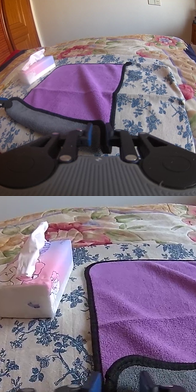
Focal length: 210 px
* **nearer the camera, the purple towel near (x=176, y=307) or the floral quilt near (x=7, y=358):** the floral quilt
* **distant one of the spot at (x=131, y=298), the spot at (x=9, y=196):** the spot at (x=9, y=196)
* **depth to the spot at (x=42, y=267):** 11.0 inches
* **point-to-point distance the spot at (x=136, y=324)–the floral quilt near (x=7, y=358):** 6.3 inches
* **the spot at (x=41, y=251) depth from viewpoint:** 12.7 inches
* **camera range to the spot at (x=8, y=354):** 8.9 inches
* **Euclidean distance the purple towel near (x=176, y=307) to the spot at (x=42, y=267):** 7.6 inches
